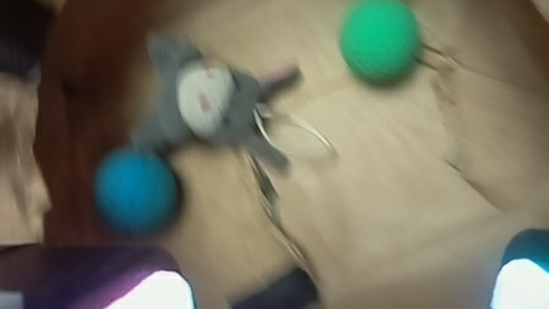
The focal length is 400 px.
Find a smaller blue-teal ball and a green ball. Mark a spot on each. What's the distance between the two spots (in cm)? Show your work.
Smaller blue-teal ball: pixel (137, 184), depth ≈ 19.4 cm
Green ball: pixel (381, 32), depth ≈ 19.0 cm
Offset in the image plane ≈ 14.0 cm
Depth offset = 19.4 − 19.0 = 0.4 cm
Straight-line distance = √(offset in the image plane² + depth offset²) = √(14.0² + 0.4²) = 14.0 cm
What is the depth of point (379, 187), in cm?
20.3
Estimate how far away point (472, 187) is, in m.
0.195
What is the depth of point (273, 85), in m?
0.216
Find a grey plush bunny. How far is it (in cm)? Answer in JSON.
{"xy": [209, 102], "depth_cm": 18.8}
